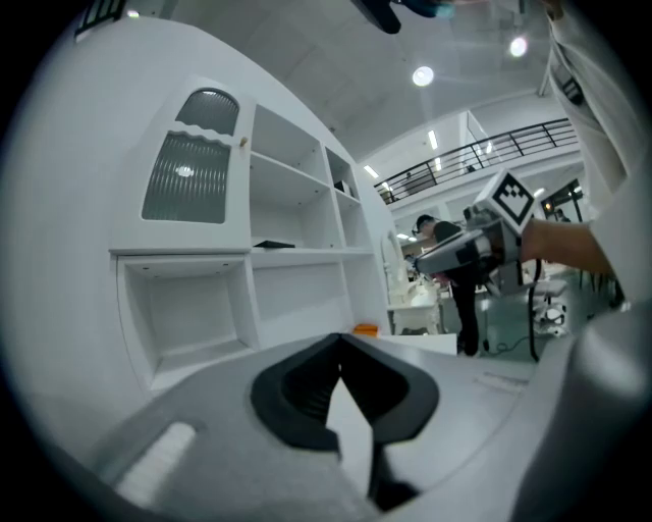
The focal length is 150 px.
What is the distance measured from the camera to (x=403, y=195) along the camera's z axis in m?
4.208

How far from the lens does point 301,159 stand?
853 mm

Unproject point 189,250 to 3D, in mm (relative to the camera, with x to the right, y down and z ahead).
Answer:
(-298, -19, 254)

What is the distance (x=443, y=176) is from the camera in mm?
3543

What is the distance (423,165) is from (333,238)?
16.034 ft

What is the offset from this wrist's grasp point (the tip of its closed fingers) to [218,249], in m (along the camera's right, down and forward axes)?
(-0.264, -0.076, 0.190)

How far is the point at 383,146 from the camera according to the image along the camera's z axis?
373.1 centimetres

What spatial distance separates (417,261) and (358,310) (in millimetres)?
860

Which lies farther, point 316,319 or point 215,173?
point 316,319

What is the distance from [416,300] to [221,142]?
75.27 inches

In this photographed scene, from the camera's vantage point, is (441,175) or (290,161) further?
(441,175)

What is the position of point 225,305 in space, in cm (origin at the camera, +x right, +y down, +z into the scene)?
(-39.5, 17.1, 49.1)

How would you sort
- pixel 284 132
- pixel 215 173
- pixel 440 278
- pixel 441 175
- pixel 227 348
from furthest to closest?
1. pixel 441 175
2. pixel 284 132
3. pixel 227 348
4. pixel 215 173
5. pixel 440 278

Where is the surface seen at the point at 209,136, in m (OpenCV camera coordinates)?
(-0.354, -0.355, 0.299)

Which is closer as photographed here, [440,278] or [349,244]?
[440,278]

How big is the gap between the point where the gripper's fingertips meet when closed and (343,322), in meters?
0.941

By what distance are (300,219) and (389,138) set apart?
4.701m

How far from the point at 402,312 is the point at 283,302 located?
1.228 meters

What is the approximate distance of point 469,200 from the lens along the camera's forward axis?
127.76 inches

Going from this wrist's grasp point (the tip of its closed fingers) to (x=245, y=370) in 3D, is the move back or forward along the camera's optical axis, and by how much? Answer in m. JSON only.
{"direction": "back", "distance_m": 0.050}

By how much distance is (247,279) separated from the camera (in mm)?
366

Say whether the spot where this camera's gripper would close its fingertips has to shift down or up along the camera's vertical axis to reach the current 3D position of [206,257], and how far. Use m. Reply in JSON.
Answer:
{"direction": "up", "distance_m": 0.058}

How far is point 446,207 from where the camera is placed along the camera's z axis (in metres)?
3.396

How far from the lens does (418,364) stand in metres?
0.061

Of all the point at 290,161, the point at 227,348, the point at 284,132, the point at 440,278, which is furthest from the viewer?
the point at 290,161

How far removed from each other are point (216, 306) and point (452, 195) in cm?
491.3

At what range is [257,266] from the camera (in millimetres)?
596
